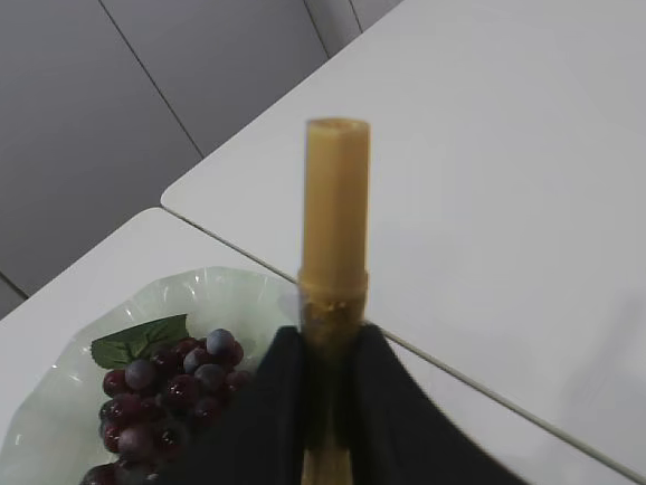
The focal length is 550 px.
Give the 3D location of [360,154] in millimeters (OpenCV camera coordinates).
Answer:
(6, -15, 93)

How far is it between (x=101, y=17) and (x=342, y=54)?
0.47 metres

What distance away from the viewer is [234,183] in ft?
2.20

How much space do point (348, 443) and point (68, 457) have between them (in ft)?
1.19

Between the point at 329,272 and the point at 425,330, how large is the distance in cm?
29.7

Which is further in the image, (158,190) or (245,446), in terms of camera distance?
(158,190)

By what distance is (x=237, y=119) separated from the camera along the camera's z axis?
1.22m

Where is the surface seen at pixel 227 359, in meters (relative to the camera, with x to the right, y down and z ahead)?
(-0.063, 0.077, 0.367)

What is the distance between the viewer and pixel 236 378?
349 mm

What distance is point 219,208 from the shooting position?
640mm

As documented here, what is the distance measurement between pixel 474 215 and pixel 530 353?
0.14m

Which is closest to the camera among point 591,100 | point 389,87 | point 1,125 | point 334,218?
point 334,218

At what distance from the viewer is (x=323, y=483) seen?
0.12m

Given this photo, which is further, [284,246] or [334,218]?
[284,246]

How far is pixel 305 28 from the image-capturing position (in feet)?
4.21

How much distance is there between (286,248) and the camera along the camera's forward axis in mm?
523

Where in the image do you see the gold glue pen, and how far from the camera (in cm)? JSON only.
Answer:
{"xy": [336, 203], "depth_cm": 9.4}

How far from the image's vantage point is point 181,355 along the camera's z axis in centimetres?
38.8
